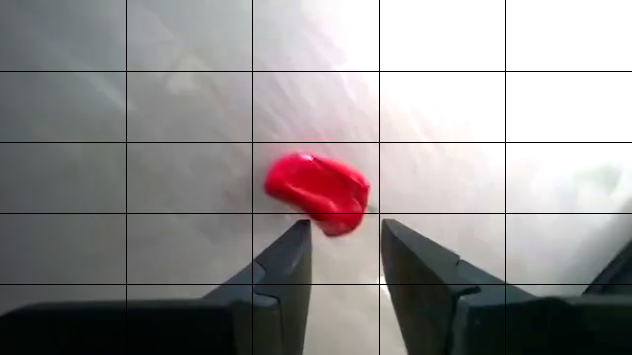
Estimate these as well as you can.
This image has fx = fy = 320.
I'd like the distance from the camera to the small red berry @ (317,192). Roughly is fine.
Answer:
11 cm
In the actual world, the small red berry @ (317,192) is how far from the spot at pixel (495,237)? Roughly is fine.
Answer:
10 cm
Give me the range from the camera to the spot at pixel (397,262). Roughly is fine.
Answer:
9 cm
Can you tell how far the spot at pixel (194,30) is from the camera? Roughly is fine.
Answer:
11 cm
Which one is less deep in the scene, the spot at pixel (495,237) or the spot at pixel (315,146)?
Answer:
the spot at pixel (315,146)
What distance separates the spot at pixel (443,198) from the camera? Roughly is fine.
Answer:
15 cm
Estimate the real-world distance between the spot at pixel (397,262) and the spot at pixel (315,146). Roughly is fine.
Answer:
6 cm
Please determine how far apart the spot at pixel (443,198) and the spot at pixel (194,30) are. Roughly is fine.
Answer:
12 cm
